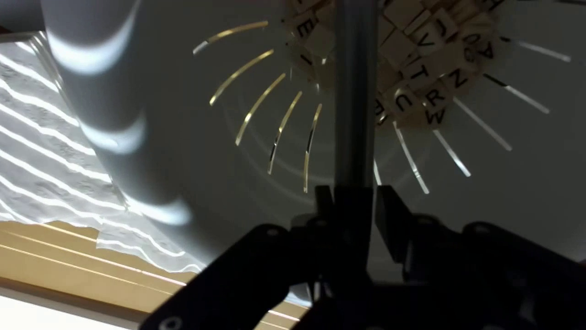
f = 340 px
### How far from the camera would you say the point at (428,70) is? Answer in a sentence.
In this image, the depth of the point at (428,70) is roughly 23.9 cm.

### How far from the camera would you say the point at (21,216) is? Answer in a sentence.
In this image, the depth of the point at (21,216) is roughly 32.1 cm.

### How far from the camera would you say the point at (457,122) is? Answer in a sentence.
In this image, the depth of the point at (457,122) is roughly 25.5 cm.

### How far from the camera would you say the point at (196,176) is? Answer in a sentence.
In this image, the depth of the point at (196,176) is roughly 15.6 cm.

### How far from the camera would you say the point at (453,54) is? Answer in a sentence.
In this image, the depth of the point at (453,54) is roughly 23.2 cm.

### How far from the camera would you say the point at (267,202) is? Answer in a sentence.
In this image, the depth of the point at (267,202) is roughly 19.6 cm.

